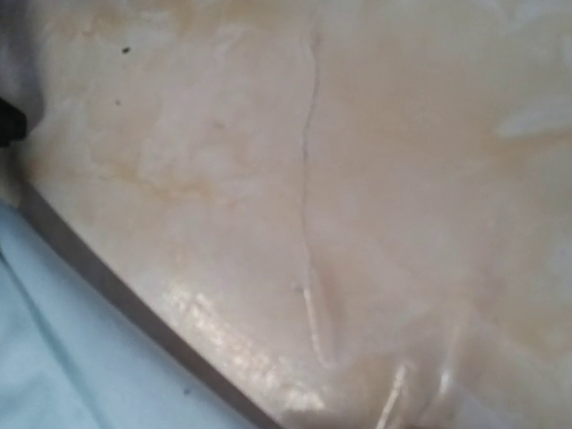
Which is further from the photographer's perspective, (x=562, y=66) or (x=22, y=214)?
(x=22, y=214)

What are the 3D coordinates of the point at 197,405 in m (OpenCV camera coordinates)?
(-0.021, 0.045, 0.111)

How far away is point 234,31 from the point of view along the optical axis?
12.8 centimetres

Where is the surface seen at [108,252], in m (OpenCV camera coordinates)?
(-0.050, 0.011, 0.135)

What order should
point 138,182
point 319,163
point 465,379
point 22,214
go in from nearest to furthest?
1. point 465,379
2. point 319,163
3. point 138,182
4. point 22,214

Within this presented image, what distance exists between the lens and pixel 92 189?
141 mm

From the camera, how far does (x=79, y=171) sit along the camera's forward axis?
14.5cm

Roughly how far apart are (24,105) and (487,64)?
153 millimetres

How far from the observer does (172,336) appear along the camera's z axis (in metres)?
0.121

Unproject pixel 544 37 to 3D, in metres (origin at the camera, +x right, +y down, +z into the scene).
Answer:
(0.055, -0.038, 0.094)

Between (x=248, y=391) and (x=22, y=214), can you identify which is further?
(x=22, y=214)

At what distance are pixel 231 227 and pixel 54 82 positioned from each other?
0.301 feet

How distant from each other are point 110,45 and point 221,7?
0.138ft

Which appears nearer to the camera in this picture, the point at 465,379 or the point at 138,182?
the point at 465,379

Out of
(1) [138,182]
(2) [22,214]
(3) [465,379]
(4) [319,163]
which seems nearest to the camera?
(3) [465,379]

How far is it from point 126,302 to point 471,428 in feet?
0.300

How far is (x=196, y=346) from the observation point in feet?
0.387

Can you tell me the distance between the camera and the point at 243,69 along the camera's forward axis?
0.410 ft

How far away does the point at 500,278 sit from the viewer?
0.091 m

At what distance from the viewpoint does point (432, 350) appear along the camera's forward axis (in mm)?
95

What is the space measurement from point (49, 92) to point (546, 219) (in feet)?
0.512

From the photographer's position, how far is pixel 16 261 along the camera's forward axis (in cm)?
13.9
